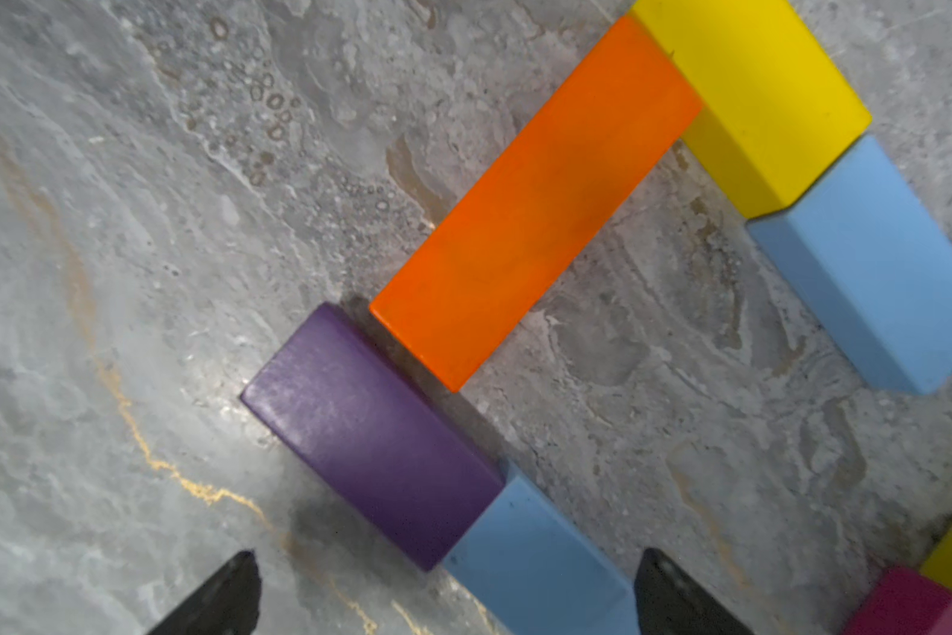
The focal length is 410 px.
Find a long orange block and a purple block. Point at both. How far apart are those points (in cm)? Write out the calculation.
Long orange block: pixel (530, 196), depth ≈ 9.7 cm
Purple block: pixel (374, 435), depth ≈ 9.6 cm
Gap across the image ≈ 6.5 cm
Depth gap = 9.7 − 9.6 = 0.1 cm
Distance = √(gap across the image² + depth gap²) = √(6.5² + 0.1²) = 6.5 cm
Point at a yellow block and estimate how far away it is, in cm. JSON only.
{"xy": [762, 97], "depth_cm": 9.9}
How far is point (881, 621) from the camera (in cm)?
12.0
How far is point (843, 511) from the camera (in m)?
0.12
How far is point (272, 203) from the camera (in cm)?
10.5
